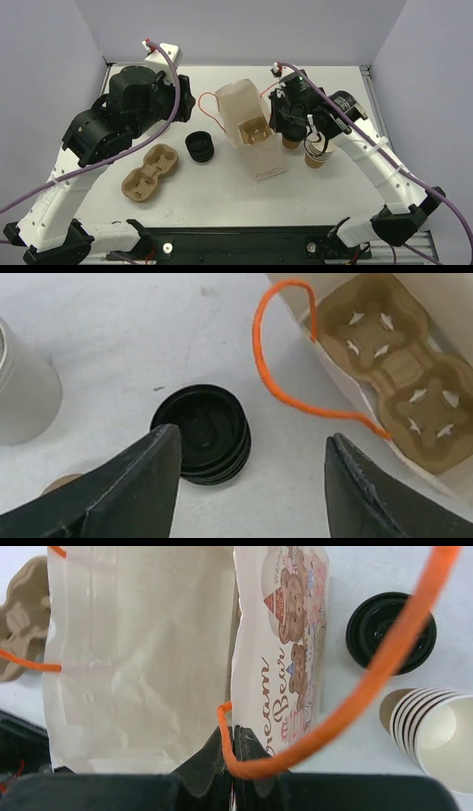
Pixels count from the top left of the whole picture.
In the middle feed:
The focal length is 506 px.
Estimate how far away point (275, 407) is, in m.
0.565
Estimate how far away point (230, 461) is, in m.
0.465
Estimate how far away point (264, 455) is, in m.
0.550
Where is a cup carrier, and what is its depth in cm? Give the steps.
Pixel: (407, 370)
Endpoints: (344, 286), (471, 455)
Size in the image = sqrt((471 - 344)^2 + (455 - 286)^2) = 211 px
Physical size ≈ 18.9 cm
Depth = focal length * physical size / size in the image = 506 * 18.9 / 211 = 45.3 cm
